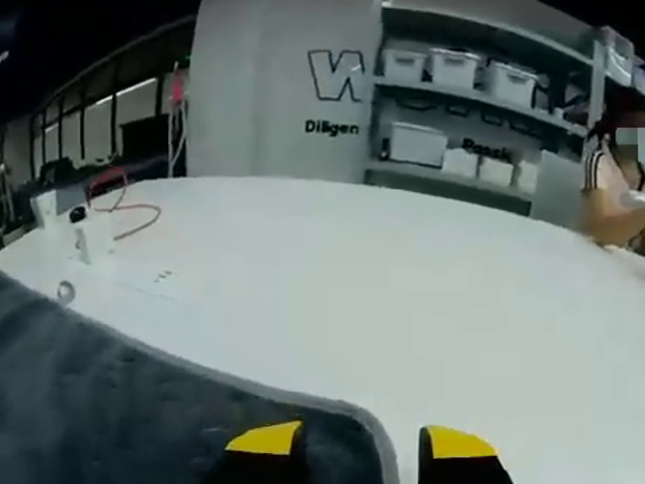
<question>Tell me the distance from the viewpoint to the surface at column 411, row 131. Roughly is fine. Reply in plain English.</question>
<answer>It's roughly 1.9 m from the lens.</answer>
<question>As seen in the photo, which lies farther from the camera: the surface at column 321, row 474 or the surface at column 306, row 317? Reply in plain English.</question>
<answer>That's the surface at column 306, row 317.</answer>
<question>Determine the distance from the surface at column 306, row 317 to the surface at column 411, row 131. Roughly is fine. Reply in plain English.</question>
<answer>Close to 1.9 m.</answer>
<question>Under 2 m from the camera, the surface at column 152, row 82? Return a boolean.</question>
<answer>False</answer>
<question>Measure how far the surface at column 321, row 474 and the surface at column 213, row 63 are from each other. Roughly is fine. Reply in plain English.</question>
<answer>About 2.9 m apart.</answer>
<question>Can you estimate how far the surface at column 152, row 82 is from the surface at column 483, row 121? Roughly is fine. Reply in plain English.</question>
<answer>Looks like 3.6 m.</answer>
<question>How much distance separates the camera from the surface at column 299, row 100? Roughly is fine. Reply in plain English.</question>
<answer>Maybe 2.3 m.</answer>
